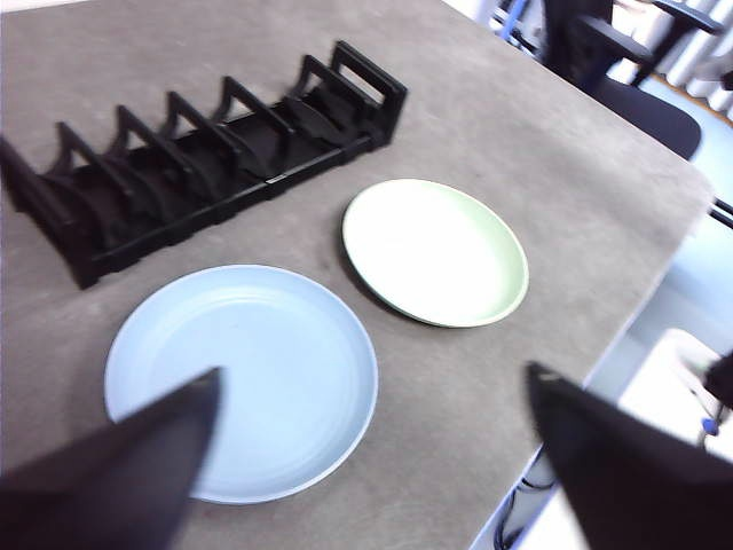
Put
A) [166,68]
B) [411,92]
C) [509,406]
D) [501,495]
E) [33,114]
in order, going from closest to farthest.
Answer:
[501,495] < [509,406] < [33,114] < [166,68] < [411,92]

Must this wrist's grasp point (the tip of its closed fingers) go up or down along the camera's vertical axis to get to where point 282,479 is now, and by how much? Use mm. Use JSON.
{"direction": "down", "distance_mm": 117}

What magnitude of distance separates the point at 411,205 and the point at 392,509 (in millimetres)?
336

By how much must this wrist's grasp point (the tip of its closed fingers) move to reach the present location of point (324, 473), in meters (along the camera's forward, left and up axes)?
(0.236, 0.036, -0.113)

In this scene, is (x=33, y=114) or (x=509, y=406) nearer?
(x=509, y=406)

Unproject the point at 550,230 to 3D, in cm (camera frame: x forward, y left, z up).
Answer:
(64.4, -21.6, 5.6)

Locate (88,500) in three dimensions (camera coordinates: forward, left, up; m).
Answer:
(0.081, 0.044, -0.035)

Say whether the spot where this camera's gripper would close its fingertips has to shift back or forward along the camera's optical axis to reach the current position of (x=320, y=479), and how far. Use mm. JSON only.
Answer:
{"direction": "forward", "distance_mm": 234}

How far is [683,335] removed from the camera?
0.59 m

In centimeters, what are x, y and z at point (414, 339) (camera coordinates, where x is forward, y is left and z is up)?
(48.7, -3.6, -6.0)

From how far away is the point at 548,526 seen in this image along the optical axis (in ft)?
1.36

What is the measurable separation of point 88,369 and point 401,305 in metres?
0.26

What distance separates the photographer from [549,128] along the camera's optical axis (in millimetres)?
801

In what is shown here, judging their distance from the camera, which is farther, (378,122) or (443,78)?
(443,78)

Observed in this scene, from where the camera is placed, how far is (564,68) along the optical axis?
1.56 m

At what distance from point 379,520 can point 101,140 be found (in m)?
0.46

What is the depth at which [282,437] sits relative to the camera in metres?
0.39

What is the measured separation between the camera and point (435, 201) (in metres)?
0.61

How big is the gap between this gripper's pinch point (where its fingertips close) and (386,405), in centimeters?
31.6

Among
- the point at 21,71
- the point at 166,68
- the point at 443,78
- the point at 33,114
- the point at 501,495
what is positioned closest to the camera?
the point at 501,495

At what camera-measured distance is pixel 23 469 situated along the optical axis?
0.274 feet

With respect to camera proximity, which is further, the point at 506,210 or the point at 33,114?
the point at 506,210

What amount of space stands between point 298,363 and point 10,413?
0.665ft

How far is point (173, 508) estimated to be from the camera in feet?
0.35

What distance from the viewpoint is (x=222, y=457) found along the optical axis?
37.4 centimetres

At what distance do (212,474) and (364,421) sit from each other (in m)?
0.11

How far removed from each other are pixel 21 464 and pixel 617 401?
49.8cm
